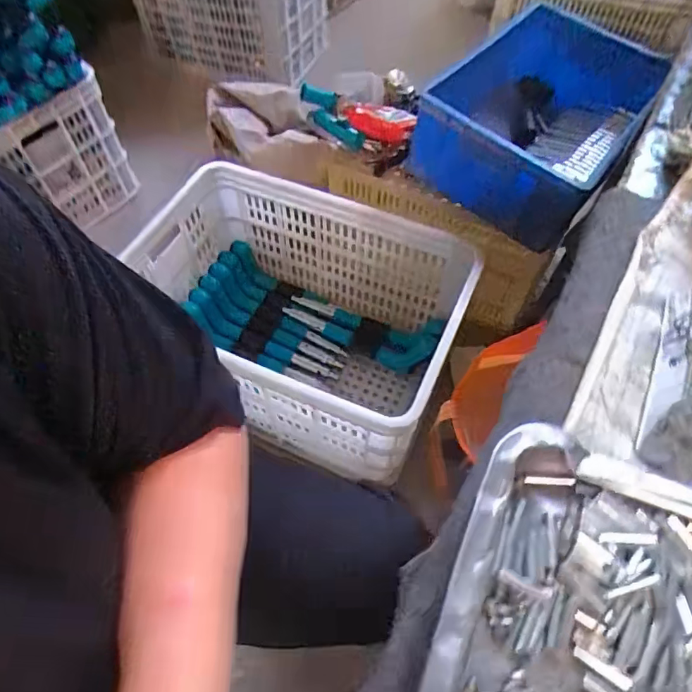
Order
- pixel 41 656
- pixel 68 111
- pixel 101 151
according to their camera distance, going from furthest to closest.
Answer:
pixel 101 151 > pixel 68 111 > pixel 41 656

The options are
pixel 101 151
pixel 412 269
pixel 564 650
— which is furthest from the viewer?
pixel 101 151

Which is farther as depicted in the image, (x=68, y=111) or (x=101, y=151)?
(x=101, y=151)

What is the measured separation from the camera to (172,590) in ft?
0.974

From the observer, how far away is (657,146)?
0.474 metres

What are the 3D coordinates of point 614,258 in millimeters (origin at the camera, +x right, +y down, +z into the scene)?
(206, -66, 390)

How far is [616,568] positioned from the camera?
0.834 feet

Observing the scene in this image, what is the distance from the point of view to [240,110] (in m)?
1.087

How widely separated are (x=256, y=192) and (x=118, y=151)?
587 mm

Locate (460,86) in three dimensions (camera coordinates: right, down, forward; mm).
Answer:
(198, -450, 882)

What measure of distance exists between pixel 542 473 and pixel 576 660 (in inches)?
3.68

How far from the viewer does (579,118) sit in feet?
3.117

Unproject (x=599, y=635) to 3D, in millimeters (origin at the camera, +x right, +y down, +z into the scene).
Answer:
(126, 144, 244)

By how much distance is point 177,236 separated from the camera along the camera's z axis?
915mm

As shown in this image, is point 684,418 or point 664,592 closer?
point 664,592

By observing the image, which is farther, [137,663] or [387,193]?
[387,193]

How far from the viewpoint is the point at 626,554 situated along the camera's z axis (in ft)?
0.845

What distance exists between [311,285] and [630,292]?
30.48 inches

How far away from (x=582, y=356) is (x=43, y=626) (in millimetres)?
374

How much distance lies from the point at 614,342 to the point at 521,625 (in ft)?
0.657

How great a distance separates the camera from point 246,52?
154.0 cm

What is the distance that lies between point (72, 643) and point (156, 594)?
51 millimetres

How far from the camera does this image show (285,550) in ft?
1.456
